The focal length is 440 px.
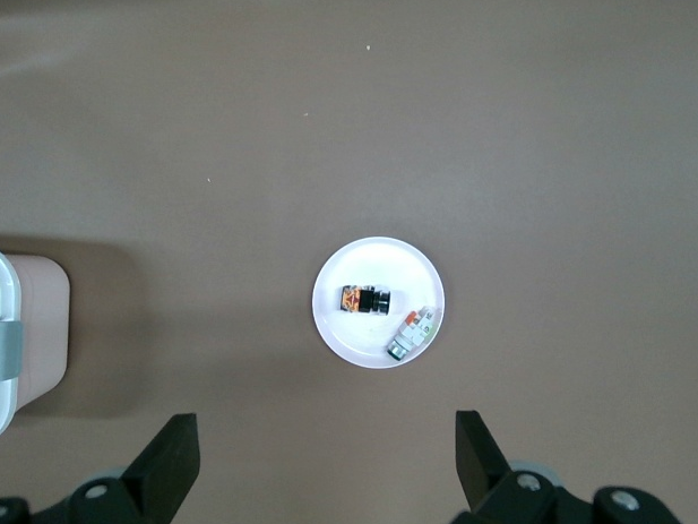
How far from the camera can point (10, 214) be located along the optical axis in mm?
636

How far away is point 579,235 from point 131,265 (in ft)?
2.118

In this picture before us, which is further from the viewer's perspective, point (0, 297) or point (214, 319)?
point (214, 319)

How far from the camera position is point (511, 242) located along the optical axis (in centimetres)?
62.1

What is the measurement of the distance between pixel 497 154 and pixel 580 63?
17.5 cm

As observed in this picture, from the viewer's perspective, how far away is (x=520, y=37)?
2.007ft

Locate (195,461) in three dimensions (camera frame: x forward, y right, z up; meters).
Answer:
(0.147, -0.052, -0.067)

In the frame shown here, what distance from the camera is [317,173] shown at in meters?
0.625

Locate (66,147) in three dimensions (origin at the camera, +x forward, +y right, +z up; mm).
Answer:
(631, -407, 165)

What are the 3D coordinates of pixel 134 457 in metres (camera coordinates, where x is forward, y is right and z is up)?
(0.643, -0.315, -0.287)

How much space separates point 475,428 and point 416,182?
1.704 ft

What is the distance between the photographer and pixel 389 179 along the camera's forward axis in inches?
24.51

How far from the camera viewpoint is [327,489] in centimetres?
63.8

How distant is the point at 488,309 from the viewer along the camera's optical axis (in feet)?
2.049

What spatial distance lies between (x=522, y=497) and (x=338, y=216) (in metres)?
0.544

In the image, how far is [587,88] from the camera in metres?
0.612

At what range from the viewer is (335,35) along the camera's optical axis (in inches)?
24.32

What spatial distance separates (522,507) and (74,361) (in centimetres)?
70.7

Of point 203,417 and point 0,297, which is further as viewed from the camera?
point 203,417

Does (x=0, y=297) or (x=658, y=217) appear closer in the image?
(x=0, y=297)

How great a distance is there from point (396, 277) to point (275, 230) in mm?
186
